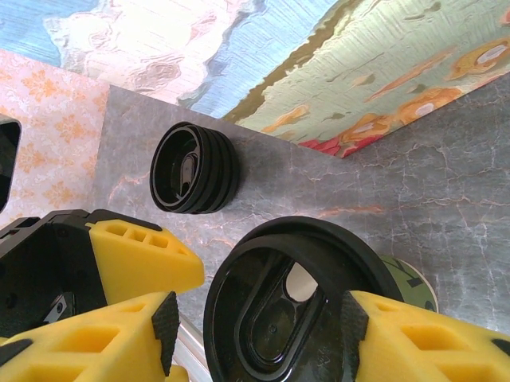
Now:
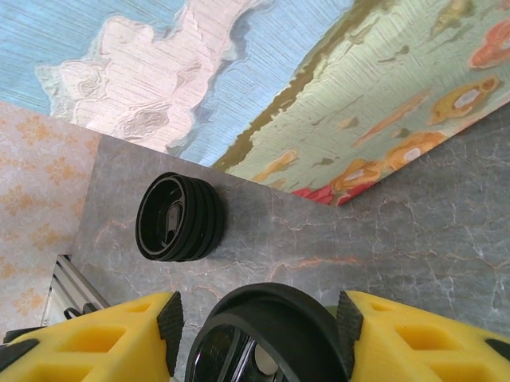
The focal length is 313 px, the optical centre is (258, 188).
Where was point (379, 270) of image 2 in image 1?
[405, 218]
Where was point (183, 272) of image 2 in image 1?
[198, 226]
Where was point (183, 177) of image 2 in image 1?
[198, 127]
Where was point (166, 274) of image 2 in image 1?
[182, 228]
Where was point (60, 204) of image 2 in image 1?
[72, 162]
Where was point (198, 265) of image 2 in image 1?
[214, 218]
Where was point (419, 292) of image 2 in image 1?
[448, 240]
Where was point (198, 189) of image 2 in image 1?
[213, 139]
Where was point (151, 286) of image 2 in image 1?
hidden
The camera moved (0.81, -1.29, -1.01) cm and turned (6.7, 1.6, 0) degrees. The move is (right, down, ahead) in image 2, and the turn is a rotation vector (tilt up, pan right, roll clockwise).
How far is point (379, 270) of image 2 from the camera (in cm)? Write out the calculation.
Same point in image 1: (405, 218)
Lens distortion: small
Corrected for the turn = (405, 218) rotated by (-6.7, -1.6, 0) degrees = (397, 255)
Parallax in x = 397 − 379 = 18 px
Pixels from centre = 397 − 258 = 139 px
Depth = (focal length × move right − pixels from centre × move ahead) / parallax = (313 × 0.81 − 139 × (-1.01)) / 18 = (253.53 − (-140.39)) / 18 = 393.92 / 18 = 21.9 cm
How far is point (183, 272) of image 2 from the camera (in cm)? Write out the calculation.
Same point in image 1: (198, 226)
Lens distortion: small
Corrected for the turn = (198, 226) rotated by (-6.7, -1.6, 0) degrees = (187, 264)
Parallax in y = 264 − 272 = -8 px, too small to triangulate
Estimated depth ≈ 36.6 cm
